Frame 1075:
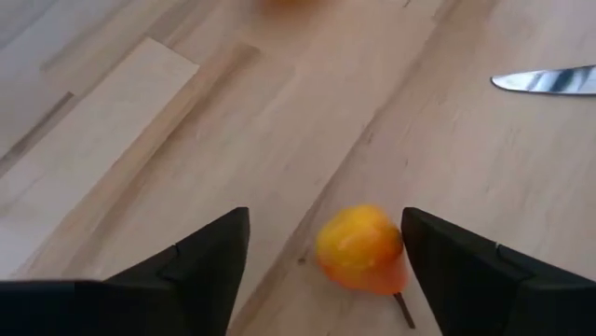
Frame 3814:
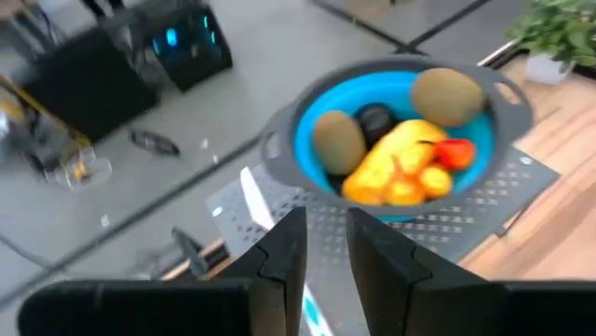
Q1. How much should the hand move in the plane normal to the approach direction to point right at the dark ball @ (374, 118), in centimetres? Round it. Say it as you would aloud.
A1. Right: six centimetres, then up: zero centimetres

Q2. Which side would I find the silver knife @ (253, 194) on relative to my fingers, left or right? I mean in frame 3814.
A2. Left

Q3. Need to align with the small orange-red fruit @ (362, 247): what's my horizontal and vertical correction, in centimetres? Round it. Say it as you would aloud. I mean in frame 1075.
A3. Right: one centimetre, then down: zero centimetres

